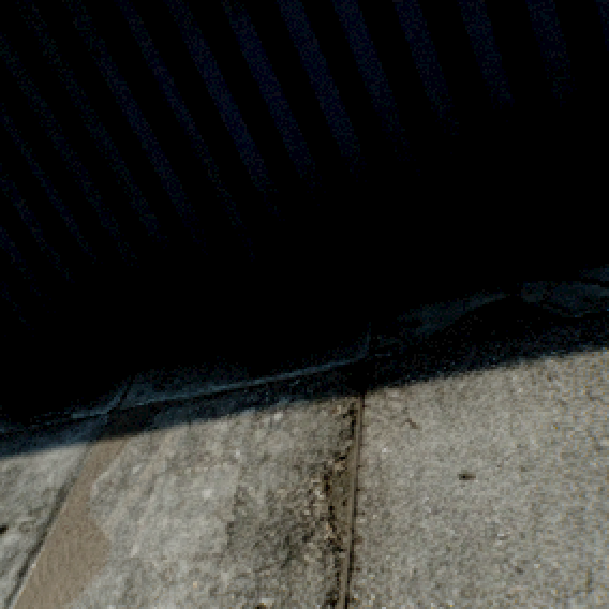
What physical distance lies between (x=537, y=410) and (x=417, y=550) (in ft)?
3.07

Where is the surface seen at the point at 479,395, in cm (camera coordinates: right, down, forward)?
(87, 46, 384)

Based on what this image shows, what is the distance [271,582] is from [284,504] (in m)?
0.45

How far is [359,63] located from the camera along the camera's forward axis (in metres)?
3.93

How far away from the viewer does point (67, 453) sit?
4.83 meters

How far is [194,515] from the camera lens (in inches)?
152

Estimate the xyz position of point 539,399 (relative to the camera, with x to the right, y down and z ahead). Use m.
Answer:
(1.11, 0.46, 3.67)

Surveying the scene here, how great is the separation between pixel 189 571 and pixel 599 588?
72.7 inches

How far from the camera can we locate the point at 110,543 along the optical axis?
12.9 ft

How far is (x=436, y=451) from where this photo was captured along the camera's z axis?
3.63 meters

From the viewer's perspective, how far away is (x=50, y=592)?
3776mm

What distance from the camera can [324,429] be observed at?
13.3 feet

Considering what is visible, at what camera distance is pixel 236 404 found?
14.9 feet

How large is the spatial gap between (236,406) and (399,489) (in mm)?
1384

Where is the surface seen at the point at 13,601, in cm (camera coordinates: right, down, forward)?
(-169, 171, 382)

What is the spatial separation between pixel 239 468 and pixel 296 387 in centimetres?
68

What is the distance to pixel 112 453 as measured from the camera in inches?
182
